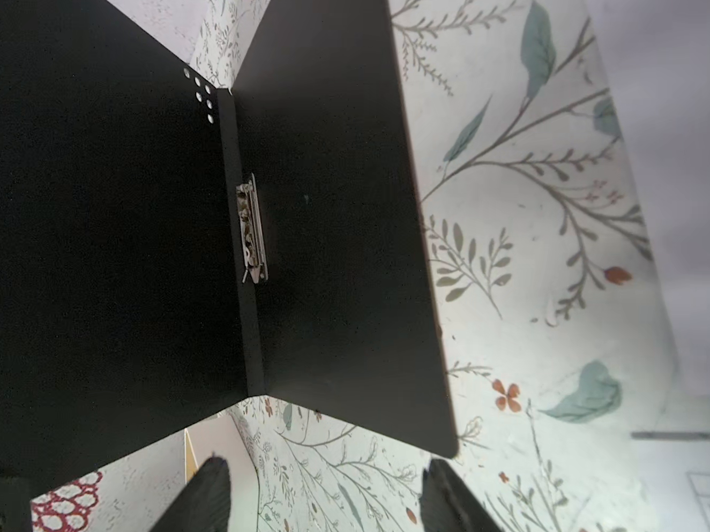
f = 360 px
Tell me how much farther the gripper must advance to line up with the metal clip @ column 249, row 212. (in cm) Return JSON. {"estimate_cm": 27.8}
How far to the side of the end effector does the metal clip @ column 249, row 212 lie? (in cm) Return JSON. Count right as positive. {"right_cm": -7.1}
